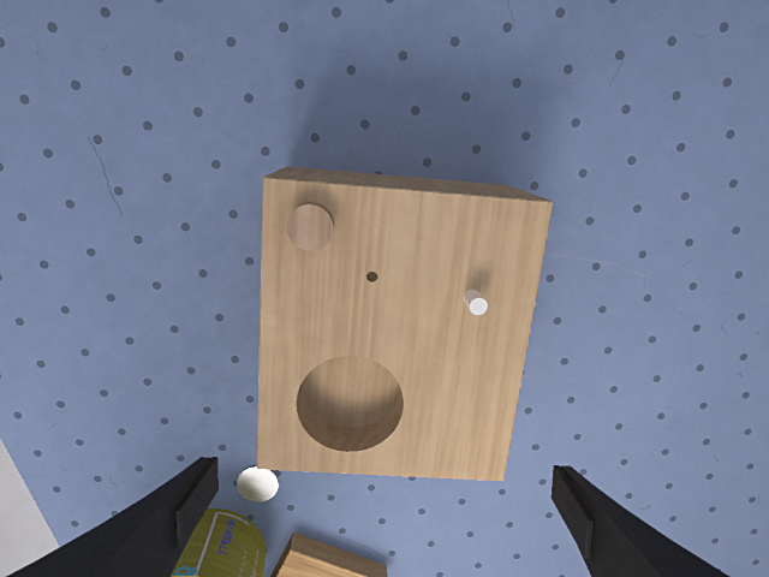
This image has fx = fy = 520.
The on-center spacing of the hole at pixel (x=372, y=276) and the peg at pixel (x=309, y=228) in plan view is 1.3in.
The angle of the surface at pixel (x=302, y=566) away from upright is 90°.
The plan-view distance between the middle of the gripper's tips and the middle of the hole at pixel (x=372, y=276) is 1.2in.
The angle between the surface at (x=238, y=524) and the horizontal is 83°.
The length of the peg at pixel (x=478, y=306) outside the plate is 0.5in.
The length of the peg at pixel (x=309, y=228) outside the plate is 0.3in.
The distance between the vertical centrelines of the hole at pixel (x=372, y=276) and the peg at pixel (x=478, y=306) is 1.7in.
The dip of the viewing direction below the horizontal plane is 73°.
